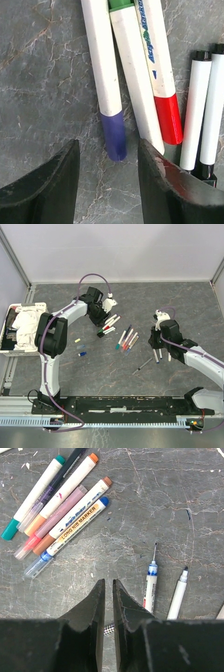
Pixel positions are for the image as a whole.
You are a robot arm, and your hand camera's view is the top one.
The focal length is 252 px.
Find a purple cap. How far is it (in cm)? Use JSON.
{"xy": [112, 133], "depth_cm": 14.7}
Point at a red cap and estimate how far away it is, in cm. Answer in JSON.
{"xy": [168, 118], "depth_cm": 14.1}
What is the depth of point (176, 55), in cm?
13.9
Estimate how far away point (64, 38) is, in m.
0.135
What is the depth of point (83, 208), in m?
0.176
